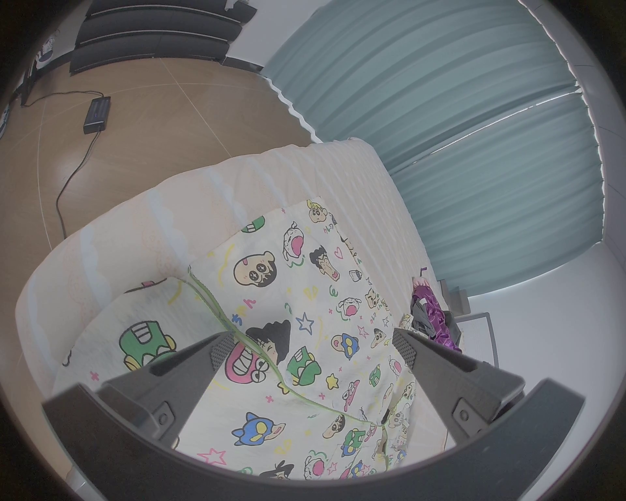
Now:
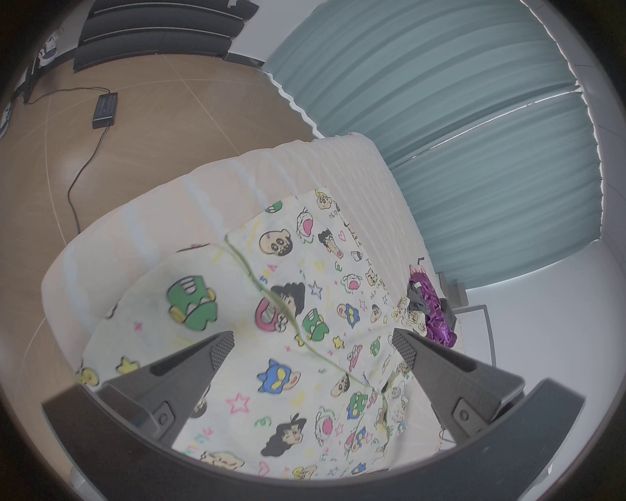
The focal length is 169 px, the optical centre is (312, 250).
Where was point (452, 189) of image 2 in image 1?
[454, 196]
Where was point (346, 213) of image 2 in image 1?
[344, 225]
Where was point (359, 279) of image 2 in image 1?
[357, 302]
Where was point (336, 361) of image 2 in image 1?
[329, 404]
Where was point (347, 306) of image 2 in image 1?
[344, 336]
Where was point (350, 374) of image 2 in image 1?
[346, 413]
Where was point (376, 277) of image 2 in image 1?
[377, 297]
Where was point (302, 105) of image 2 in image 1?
[300, 110]
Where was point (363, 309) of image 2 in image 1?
[364, 336]
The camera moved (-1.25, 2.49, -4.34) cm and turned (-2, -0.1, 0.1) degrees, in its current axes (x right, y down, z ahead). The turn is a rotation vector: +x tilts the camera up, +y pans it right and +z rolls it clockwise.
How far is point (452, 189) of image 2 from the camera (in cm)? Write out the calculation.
Same point in image 1: (454, 196)
Lens distortion: too large to triangulate
Estimated depth ≈ 117.9 cm
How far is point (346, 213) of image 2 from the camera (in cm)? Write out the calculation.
Same point in image 1: (344, 225)
Lens distortion: small
With the camera's turn undone = (344, 225) rotated by (2, 0.1, -0.1) degrees = (344, 219)
Shift in y = 219 - 213 = 6 px, too small to triangulate
Estimated depth ≈ 38.5 cm
